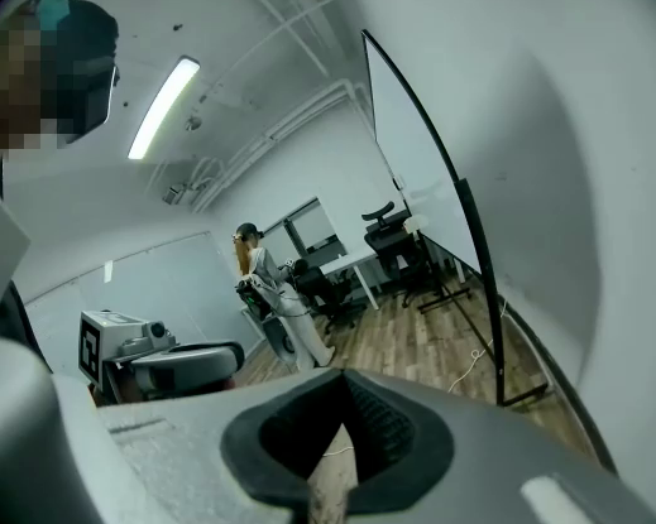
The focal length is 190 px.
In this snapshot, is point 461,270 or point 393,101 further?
point 461,270

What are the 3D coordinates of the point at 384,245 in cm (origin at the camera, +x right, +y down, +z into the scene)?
(61.6, -18.3, 201.3)

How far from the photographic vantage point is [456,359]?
1115mm

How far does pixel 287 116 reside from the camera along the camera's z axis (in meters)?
2.29

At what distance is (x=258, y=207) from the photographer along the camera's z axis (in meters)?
3.38

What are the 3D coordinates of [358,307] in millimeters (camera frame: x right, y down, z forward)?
(458, 693, 2816)

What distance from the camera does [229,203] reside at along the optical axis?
3558 millimetres

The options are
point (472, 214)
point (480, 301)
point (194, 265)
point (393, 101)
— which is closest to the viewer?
point (472, 214)

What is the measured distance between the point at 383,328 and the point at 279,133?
118.49 inches

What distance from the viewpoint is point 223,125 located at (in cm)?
252.0

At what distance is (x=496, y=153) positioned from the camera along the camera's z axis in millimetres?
687

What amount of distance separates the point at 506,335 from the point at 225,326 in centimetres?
393.8

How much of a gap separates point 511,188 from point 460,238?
20.68 inches

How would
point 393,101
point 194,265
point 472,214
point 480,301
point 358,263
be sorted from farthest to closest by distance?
1. point 194,265
2. point 358,263
3. point 480,301
4. point 393,101
5. point 472,214

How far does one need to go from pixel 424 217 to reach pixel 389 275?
3.703 feet

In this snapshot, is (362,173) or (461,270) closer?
(461,270)

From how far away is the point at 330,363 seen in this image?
6.276ft

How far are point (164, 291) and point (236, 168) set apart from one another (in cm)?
229.3

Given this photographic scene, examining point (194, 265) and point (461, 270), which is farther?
point (194, 265)

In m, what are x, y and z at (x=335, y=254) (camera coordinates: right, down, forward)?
(0.124, -0.126, 3.154)

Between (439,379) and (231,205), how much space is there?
162.85 inches

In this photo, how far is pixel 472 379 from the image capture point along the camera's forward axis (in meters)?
0.91

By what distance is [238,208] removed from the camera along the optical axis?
3525 mm
